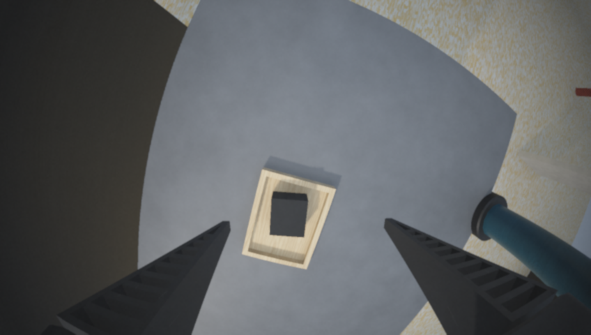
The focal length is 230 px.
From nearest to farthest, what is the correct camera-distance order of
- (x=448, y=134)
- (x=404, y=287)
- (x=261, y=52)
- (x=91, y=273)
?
(x=261, y=52) < (x=448, y=134) < (x=404, y=287) < (x=91, y=273)

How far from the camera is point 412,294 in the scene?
360mm

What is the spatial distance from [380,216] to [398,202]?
0.110 ft

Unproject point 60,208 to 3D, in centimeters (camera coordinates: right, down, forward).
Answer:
(-57.2, 9.9, 35.7)

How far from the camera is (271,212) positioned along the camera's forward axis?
0.28 m

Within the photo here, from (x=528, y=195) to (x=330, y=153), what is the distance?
228.4 centimetres

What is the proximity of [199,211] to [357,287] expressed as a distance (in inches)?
11.02

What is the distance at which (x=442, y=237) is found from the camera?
13.13 inches

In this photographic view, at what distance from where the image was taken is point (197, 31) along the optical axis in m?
0.26

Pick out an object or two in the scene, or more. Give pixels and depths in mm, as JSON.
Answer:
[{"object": "tray", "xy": [261, 220], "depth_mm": 313}, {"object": "block", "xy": [288, 214], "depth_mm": 282}]

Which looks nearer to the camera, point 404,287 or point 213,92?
point 213,92

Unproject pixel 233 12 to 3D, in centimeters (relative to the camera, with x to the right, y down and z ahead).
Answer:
(-8.2, -20.3, 25.3)

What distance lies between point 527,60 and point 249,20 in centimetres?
221.2

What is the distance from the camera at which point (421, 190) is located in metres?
0.31

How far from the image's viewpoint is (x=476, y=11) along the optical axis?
1.01 meters

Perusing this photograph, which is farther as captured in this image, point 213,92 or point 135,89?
point 135,89

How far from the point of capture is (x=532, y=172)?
128.3 centimetres

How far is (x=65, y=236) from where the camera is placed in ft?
1.25
